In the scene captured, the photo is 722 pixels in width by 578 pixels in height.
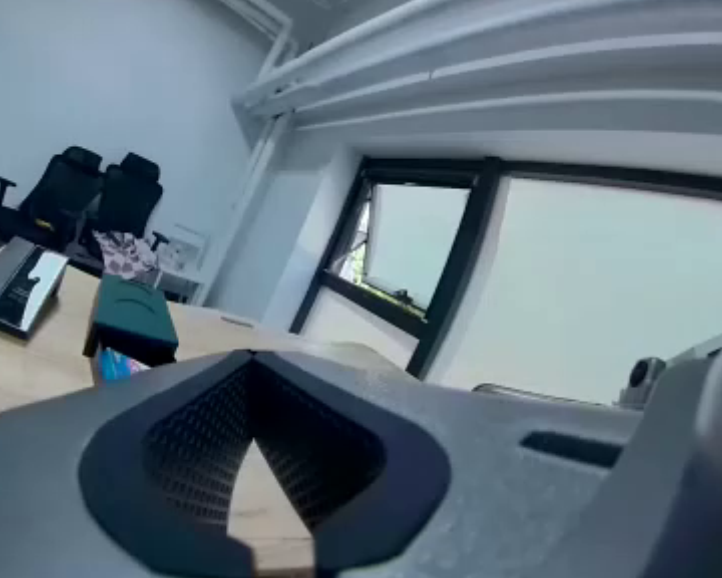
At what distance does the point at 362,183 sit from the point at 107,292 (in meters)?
1.88

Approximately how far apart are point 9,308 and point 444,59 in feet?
5.37

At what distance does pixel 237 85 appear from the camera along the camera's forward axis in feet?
7.29

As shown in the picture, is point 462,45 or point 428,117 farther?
point 428,117

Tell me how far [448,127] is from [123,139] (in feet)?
7.84

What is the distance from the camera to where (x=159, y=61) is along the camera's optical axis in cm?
164.9

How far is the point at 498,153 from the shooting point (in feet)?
4.81

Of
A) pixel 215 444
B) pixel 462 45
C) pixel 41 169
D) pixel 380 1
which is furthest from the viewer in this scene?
pixel 380 1

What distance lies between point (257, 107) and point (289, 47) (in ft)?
2.17

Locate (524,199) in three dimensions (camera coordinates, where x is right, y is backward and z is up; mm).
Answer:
(829, -1484, 395)

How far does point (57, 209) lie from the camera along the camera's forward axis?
4.348ft

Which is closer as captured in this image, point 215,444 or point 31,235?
point 215,444

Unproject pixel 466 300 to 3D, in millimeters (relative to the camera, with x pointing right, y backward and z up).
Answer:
(517, -1580, -63)

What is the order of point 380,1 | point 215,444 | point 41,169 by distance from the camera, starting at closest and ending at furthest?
point 215,444 → point 41,169 → point 380,1

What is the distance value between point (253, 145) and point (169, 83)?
3.300ft

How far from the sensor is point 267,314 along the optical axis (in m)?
2.01

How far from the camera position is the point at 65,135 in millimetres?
1359

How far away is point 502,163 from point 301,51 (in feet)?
6.88

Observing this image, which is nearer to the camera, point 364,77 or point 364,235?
point 364,77

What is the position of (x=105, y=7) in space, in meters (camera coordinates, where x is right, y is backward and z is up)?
(-1.911, -1.126, 2.219)

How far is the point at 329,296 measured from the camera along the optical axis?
6.999 ft

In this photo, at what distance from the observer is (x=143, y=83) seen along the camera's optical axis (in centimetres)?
163.5

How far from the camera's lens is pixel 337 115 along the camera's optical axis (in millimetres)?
2008
